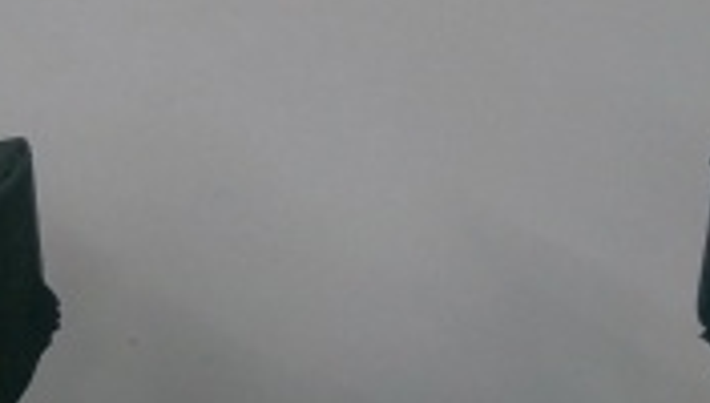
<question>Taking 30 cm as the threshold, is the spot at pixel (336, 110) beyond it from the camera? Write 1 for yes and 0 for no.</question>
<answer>0</answer>
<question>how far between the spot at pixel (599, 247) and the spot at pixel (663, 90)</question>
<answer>4.6 cm</answer>
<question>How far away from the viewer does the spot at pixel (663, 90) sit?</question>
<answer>18.2 cm</answer>
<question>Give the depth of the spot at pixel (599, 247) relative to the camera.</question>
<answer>15.5 cm</answer>
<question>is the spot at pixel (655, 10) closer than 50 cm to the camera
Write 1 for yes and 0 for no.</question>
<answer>1</answer>
